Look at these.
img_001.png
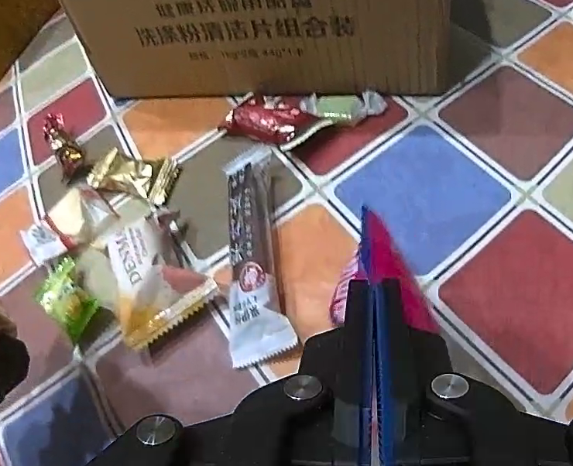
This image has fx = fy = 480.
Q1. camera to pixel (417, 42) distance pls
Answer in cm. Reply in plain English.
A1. Close to 22.3 centimetres.

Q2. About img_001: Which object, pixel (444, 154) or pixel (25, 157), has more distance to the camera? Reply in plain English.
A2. Pixel (25, 157) lies farther out.

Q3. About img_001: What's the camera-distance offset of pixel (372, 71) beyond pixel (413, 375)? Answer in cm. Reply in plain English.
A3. It's 16.3 centimetres deeper.

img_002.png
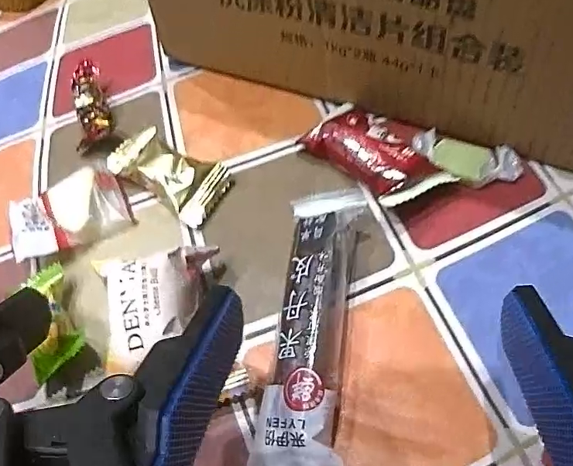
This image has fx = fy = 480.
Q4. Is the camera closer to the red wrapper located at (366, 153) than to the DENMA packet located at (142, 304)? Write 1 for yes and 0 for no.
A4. 0

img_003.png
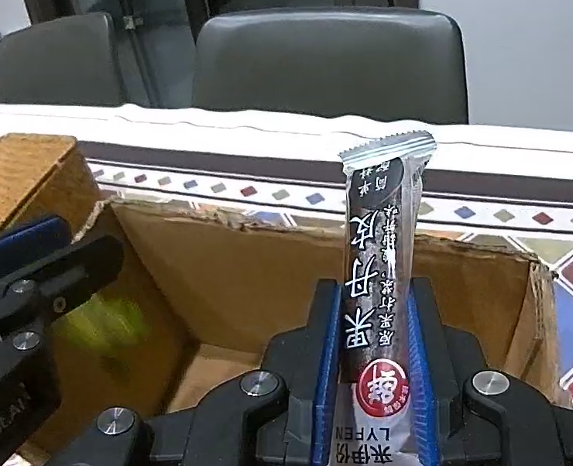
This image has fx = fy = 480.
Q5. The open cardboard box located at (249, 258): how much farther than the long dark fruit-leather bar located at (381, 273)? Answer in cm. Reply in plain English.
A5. Around 13.0 centimetres, I think.

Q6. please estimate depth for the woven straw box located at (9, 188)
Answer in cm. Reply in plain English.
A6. About 41.2 centimetres.

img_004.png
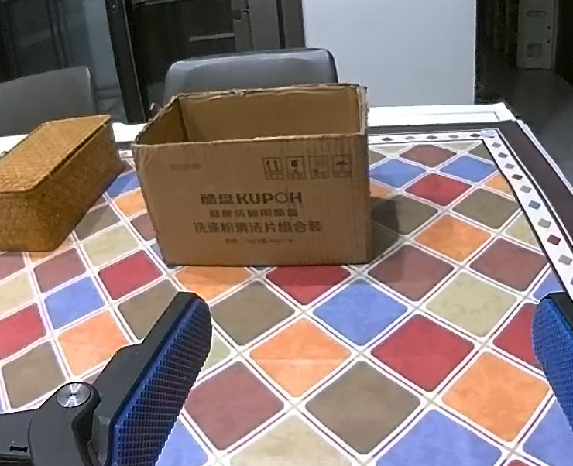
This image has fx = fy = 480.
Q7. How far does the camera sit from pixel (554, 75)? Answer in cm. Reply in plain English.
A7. I'd estimate 303.7 centimetres.

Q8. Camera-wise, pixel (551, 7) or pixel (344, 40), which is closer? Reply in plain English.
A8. Pixel (344, 40) is in front.

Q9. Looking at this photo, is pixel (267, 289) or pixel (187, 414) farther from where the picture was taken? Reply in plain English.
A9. Pixel (267, 289) is further.

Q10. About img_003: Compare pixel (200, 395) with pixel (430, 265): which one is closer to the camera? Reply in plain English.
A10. Pretty sure it's pixel (430, 265).

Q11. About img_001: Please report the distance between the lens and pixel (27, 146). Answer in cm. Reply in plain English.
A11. It's about 32.2 centimetres away.

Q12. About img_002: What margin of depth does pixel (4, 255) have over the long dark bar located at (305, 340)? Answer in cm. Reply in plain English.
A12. 5.3 centimetres farther.

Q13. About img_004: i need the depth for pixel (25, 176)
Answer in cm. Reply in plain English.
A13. I'd say 57.3 centimetres.

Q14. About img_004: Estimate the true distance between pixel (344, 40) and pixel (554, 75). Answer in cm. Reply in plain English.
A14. About 242.9 centimetres apart.

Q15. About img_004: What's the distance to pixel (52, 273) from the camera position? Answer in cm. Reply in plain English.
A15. It's roughly 54.6 centimetres from the lens.

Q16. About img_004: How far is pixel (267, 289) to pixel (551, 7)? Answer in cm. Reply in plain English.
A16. They're about 355.8 centimetres apart.

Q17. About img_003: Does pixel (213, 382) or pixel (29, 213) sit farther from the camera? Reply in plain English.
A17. Pixel (29, 213) is more distant.

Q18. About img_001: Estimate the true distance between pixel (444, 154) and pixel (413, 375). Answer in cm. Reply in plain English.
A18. Roughly 17.5 centimetres in a straight line.

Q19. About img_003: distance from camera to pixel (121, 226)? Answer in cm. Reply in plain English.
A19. The camera is 26.9 centimetres from pixel (121, 226).

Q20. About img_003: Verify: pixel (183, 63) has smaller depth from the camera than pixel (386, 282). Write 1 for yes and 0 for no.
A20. 0

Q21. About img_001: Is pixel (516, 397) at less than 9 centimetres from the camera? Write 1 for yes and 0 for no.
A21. 0

